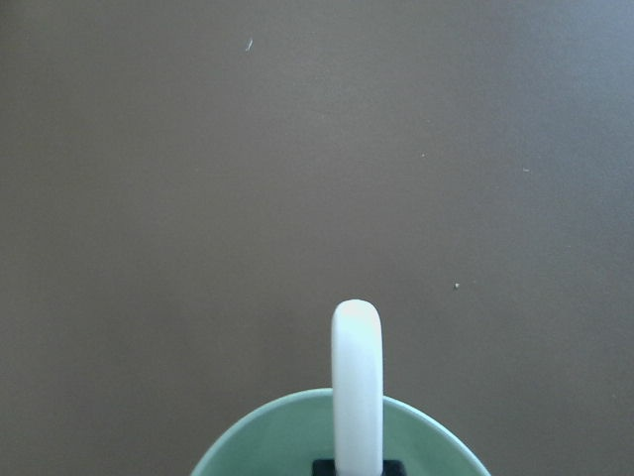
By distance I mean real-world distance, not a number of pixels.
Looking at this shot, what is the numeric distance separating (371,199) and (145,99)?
175 mm

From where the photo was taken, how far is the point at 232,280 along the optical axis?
26.1cm

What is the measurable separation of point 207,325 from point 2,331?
5.11 inches

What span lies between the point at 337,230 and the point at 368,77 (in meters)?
0.10

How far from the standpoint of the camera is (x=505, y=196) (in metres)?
0.25

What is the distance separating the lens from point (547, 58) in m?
0.28

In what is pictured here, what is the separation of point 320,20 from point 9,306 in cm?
27.1

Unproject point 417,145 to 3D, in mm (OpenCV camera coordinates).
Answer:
(58, -54, 270)

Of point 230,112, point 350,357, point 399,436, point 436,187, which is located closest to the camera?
point 350,357

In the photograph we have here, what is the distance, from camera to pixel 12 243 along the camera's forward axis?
0.963 ft

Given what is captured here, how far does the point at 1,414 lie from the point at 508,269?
0.950ft

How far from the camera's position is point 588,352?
218mm

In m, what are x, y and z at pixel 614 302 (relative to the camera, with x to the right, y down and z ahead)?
(0.145, 0.032, 0.224)

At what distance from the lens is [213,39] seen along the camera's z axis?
0.32 meters

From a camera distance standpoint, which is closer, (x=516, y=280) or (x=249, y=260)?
(x=516, y=280)

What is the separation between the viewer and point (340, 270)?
9.93 inches

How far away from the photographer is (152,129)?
306 mm

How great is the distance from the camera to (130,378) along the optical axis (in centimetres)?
25.1

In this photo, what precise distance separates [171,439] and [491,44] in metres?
0.29

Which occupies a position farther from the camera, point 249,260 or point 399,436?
point 249,260

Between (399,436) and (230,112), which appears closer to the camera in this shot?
(399,436)

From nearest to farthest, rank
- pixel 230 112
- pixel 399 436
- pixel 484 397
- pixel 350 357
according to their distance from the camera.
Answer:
pixel 350 357, pixel 399 436, pixel 484 397, pixel 230 112

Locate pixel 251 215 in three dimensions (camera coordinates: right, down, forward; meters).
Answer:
(-0.040, -0.012, 0.272)
